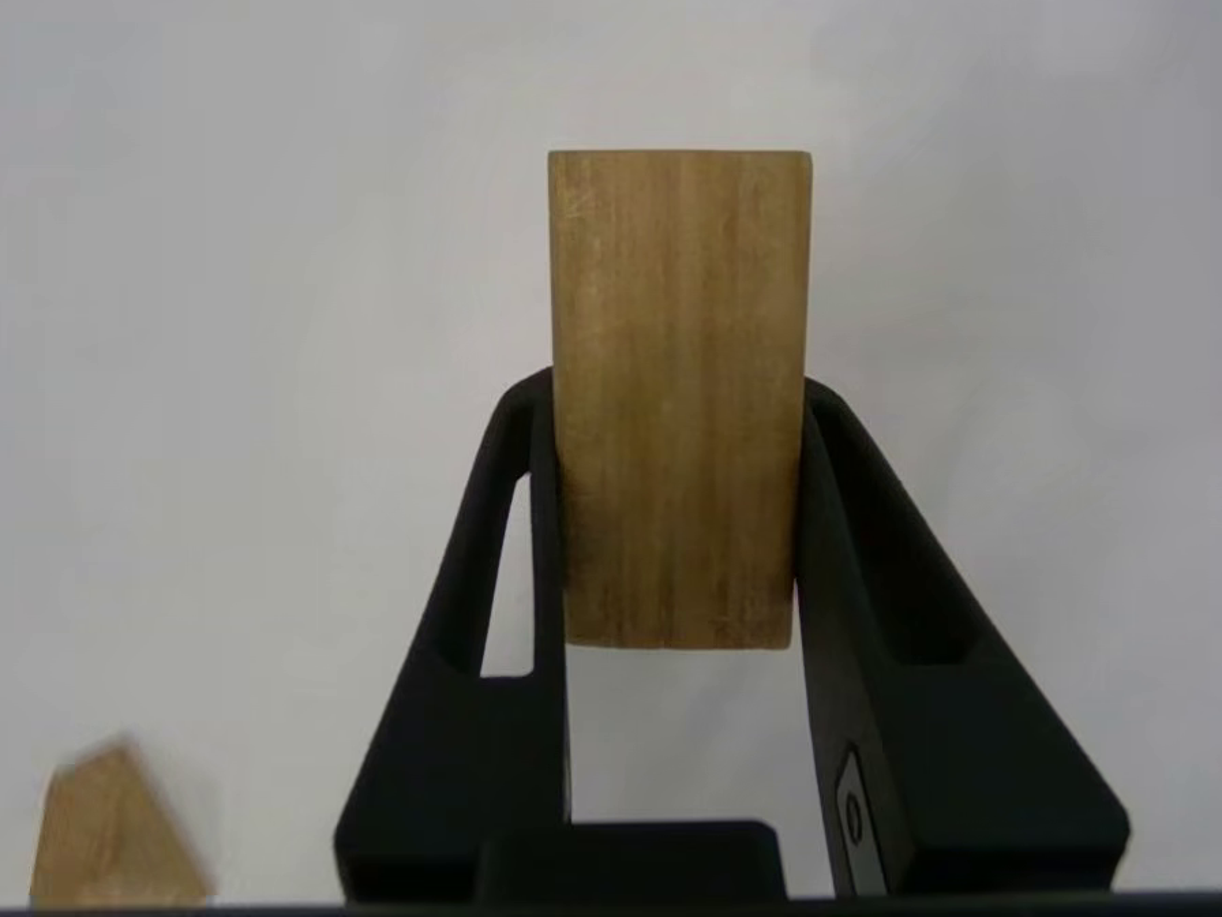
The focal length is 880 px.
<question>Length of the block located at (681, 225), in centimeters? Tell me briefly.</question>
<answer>Somewhere around 6.0 cm.</answer>
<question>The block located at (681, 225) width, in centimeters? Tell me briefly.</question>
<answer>2.9 cm wide.</answer>
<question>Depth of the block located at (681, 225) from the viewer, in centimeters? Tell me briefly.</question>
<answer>Maybe 9.9 cm.</answer>
